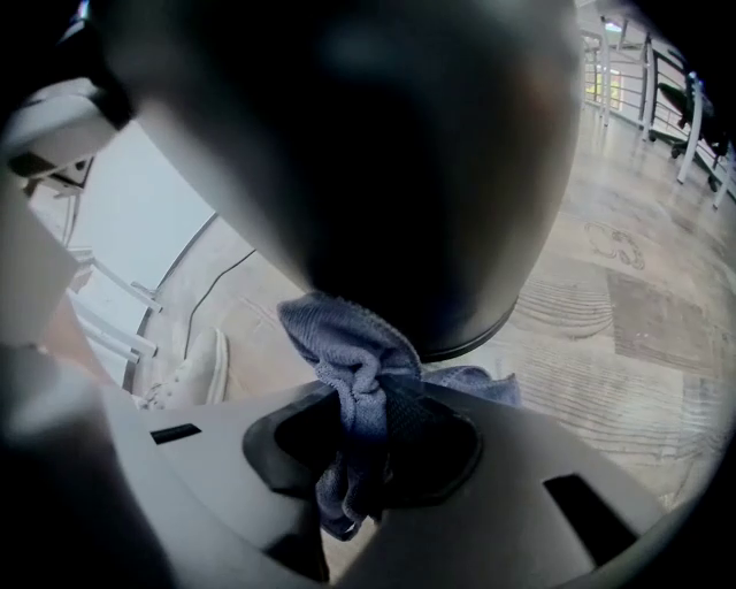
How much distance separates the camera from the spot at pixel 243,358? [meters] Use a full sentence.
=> Relative to the camera, the spot at pixel 243,358 sits at a depth of 0.232 m.
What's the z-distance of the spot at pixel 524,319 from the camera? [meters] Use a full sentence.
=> In this image, the depth of the spot at pixel 524,319 is roughly 0.125 m.
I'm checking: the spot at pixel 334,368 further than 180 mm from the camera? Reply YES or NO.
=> NO
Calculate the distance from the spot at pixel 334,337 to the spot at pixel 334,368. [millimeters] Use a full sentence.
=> A straight line from the spot at pixel 334,337 to the spot at pixel 334,368 would be 17 mm long.
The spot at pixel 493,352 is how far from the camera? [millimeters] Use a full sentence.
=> In this image, the depth of the spot at pixel 493,352 is roughly 124 mm.
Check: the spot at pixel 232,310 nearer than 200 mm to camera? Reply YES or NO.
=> NO
